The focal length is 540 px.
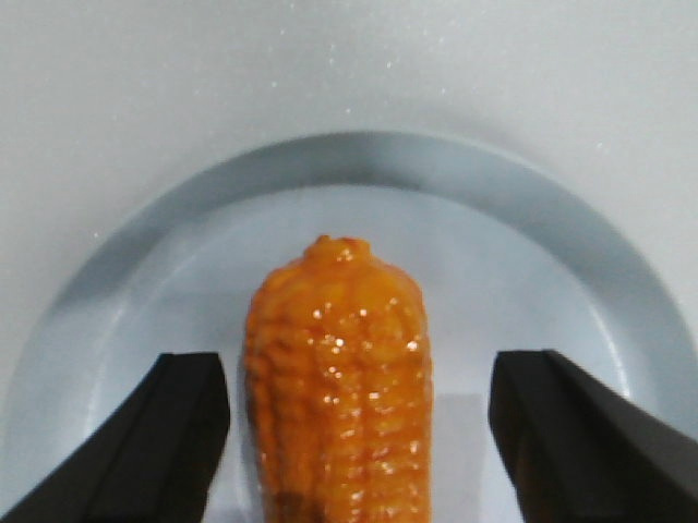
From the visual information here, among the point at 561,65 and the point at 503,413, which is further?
the point at 561,65

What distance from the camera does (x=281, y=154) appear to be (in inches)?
5.57

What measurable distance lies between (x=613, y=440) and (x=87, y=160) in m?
0.132

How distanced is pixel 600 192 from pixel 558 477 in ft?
0.316

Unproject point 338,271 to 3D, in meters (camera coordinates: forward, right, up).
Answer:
(0.123, -0.002, -0.005)

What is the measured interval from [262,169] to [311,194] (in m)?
0.015

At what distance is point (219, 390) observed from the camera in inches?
4.23

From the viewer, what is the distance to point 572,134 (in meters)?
0.148

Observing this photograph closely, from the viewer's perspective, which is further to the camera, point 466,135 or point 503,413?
point 466,135

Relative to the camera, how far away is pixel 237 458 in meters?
0.148

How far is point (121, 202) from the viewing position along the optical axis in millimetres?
141

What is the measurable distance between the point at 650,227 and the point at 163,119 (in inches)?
5.36

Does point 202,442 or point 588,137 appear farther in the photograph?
point 588,137

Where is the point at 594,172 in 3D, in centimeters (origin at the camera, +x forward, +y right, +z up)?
(14.9, 6.9, 2.1)

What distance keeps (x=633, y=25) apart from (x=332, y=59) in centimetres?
8.3

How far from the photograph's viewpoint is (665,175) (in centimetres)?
15.1

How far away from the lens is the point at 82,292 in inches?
5.51

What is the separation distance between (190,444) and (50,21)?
11.3 cm

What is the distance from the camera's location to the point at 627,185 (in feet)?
0.493

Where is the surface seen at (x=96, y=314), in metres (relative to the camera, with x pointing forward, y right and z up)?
(0.142, -0.065, -0.017)

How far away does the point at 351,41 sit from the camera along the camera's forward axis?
14.3 cm
